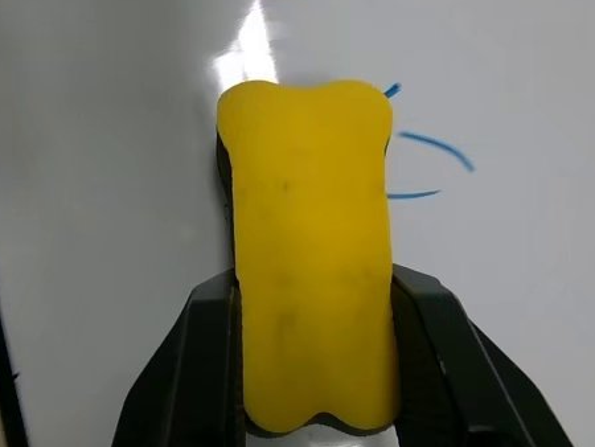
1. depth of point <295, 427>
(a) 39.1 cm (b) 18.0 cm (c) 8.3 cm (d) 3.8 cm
(c)
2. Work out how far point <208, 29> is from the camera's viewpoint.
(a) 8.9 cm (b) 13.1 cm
(b)
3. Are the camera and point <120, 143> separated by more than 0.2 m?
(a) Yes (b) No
(b)
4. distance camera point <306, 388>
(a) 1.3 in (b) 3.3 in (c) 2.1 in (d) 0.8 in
(b)
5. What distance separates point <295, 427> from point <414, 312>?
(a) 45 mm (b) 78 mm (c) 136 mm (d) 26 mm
(d)
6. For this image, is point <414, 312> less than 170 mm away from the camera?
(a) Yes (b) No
(a)
